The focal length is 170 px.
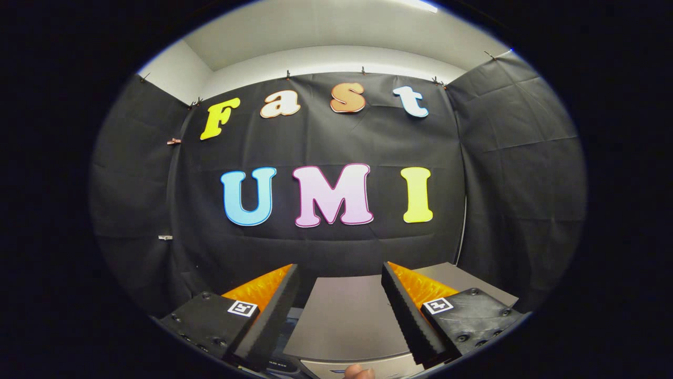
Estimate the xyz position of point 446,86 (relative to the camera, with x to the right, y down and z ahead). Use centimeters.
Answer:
(75.4, -90.5, 80.2)

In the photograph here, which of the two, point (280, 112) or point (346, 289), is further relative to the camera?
point (280, 112)

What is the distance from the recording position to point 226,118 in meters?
0.842

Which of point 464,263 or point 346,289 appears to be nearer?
point 346,289

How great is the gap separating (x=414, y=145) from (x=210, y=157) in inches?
46.73

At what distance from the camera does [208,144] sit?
32.07 inches

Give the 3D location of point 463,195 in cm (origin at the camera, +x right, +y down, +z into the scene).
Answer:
(67.9, -0.7, 78.8)

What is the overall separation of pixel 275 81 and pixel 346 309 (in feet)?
4.591

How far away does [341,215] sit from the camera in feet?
2.595

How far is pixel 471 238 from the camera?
28.33 inches

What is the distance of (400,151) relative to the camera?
32.37 inches

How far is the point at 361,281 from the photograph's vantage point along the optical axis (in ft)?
1.284

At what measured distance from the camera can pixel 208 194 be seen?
773 mm

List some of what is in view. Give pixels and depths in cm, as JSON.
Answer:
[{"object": "washing machine lid", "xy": [346, 321], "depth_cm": 22.5}]

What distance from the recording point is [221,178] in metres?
0.788

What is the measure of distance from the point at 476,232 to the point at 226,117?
1.710m

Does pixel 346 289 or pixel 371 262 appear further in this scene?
pixel 371 262

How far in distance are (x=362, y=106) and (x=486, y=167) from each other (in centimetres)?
77.4
